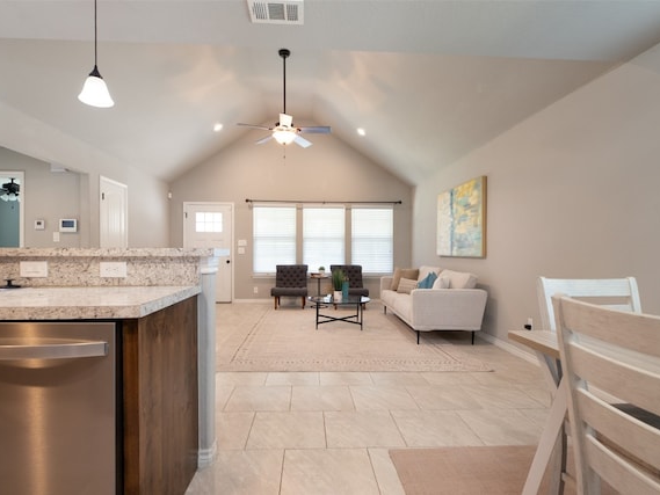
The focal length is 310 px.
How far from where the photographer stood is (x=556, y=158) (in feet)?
9.48

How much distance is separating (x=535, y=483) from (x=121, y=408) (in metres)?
1.62

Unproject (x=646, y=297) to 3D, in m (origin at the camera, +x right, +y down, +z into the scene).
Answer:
(2.11, 0.33, 2.10)

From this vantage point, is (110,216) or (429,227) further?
(429,227)

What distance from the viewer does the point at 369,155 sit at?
6.60m

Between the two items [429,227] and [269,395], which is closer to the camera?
[269,395]

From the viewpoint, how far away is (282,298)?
6.66 m

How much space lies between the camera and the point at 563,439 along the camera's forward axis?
1.29 m

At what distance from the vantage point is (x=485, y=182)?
13.0ft

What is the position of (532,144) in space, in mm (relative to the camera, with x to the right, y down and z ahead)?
(2059, -1051, 3179)

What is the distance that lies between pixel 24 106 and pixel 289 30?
2922mm

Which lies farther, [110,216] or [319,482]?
[110,216]

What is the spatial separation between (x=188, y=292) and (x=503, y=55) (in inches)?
104

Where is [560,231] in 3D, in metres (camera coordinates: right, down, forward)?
(2.09, -0.15, 2.84)

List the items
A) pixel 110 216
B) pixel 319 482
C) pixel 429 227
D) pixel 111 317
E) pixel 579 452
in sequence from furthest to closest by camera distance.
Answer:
pixel 429 227
pixel 110 216
pixel 319 482
pixel 111 317
pixel 579 452

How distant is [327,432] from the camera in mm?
1951

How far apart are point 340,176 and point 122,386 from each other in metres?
6.10

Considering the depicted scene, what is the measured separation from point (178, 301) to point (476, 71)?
10.9 feet

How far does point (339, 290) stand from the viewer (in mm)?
4834

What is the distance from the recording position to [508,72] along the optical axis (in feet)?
9.35

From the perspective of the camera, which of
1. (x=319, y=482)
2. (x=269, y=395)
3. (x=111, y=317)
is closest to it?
(x=111, y=317)

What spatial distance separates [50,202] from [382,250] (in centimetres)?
569

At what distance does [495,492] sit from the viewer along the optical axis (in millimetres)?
1507
